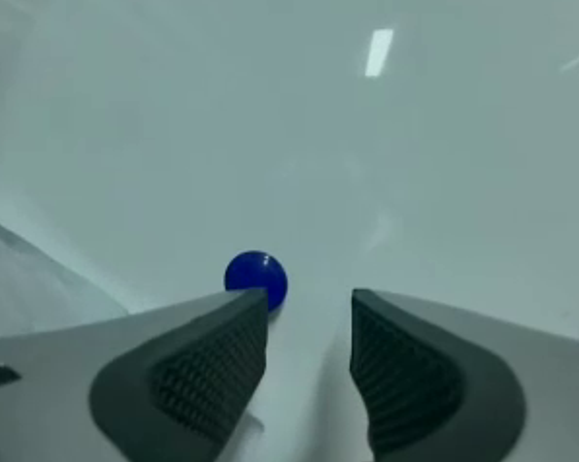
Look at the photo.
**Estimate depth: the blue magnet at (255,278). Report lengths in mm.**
139 millimeters.

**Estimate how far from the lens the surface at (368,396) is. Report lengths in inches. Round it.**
4 inches.

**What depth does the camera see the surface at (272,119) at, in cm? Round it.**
13 centimeters.

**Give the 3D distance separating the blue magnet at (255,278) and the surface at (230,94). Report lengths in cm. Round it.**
9 centimeters.

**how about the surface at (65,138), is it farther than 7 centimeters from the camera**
Yes.

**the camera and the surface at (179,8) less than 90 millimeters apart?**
No.

